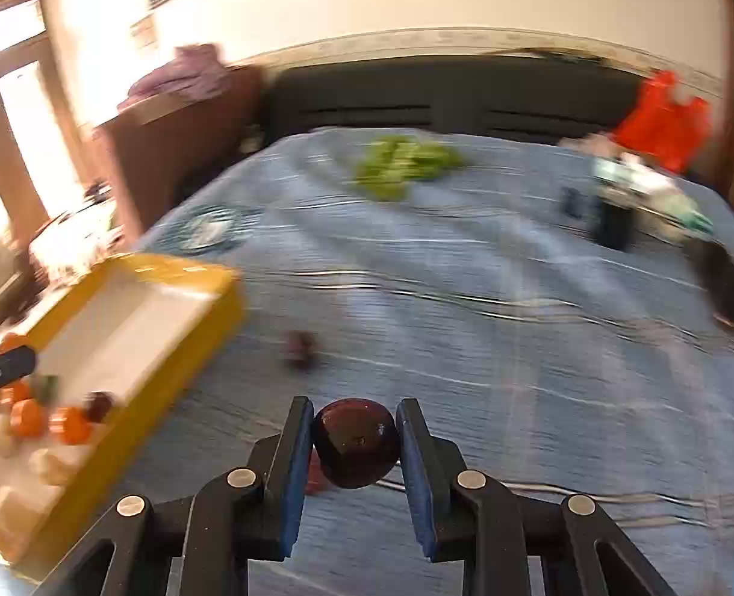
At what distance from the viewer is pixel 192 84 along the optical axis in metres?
1.169

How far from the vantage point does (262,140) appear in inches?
61.80

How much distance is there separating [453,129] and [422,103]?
6.30 inches

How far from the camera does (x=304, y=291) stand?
1.075 ft

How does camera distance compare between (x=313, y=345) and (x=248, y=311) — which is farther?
(x=248, y=311)

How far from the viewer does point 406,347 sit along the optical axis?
0.866ft

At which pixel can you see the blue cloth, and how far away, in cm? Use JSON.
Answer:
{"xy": [538, 378], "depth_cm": 22.6}

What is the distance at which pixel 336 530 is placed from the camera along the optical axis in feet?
0.556

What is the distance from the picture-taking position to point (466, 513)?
2.66 inches

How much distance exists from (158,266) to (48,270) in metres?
2.470

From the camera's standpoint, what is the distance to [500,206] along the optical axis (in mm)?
398

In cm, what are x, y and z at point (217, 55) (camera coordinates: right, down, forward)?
(-60.4, -101.8, 120.5)

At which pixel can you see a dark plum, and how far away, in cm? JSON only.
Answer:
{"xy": [355, 443], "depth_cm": 10.0}

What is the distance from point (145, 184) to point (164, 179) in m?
0.090

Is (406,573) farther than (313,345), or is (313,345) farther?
(313,345)

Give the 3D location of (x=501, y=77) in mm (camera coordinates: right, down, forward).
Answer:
(521, -842, 1165)

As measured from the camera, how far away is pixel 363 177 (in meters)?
0.486

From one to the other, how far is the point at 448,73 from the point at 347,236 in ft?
4.029

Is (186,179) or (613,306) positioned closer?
(613,306)

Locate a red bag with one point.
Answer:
(664,126)
